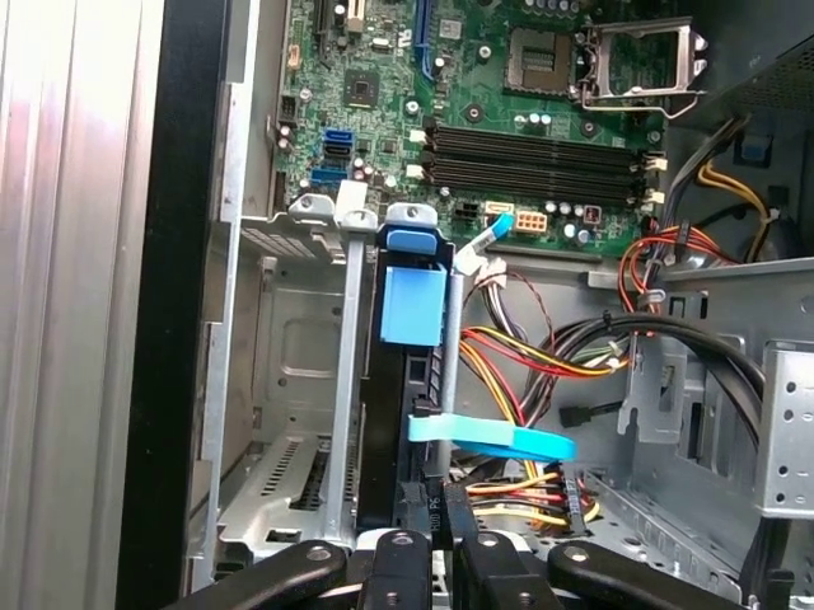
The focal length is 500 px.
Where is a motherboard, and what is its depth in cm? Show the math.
Position in the image: (436, 102)
Edges: (279, 110), (661, 129)
Span in the image = sqrt((661 - 279)^2 + (129 - 110)^2) = 382 px
Actual span: about 24.2 cm
Distance from the camera = focal length * actual span / span in the image = 500 * 24.2 / 382 = 31.7 cm
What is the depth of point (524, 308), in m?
0.33
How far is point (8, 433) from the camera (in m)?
0.32
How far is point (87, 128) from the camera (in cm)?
31.7
